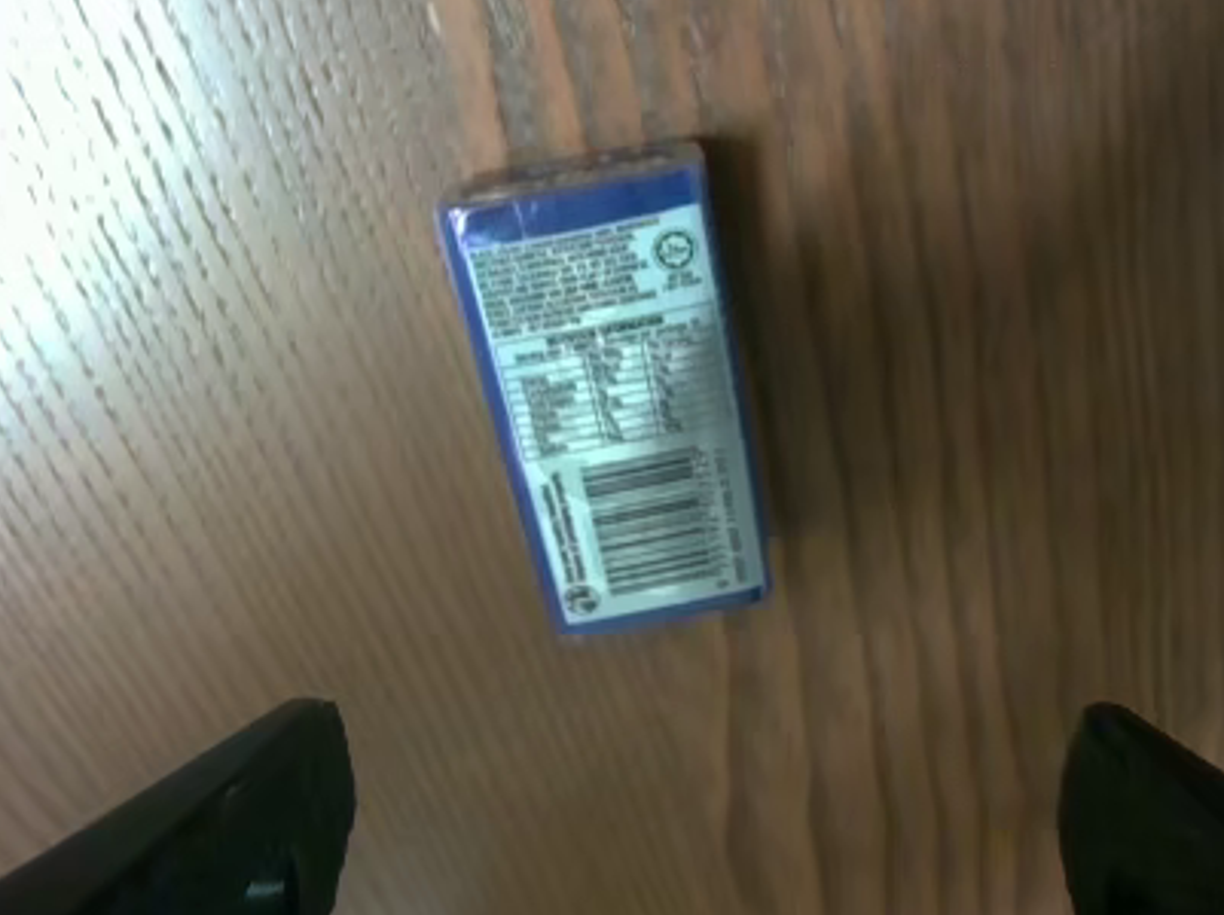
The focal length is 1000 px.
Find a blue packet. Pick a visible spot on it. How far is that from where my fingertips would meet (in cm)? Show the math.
Where the fingertips would meet: at (686, 754), depth ≈ 9.5 cm
Blue packet: at (578, 245), depth ≈ 14.2 cm
Ahead = object depth - fingertip depth = 14.2 - 9.5 = 4.7 cm
Right of the fingertips ≈ -1.6 cm
Down from the fingertips ≈ -5.6 cm
Straight-line distance = sqrt(ahead^2 + right^2 + down^2) = sqrt(4.7^2 + (-1.6)^2 + (-5.6)^2) = 7.5 cm
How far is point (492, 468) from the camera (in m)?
0.180
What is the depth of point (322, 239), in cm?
16.0
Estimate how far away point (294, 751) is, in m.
0.085
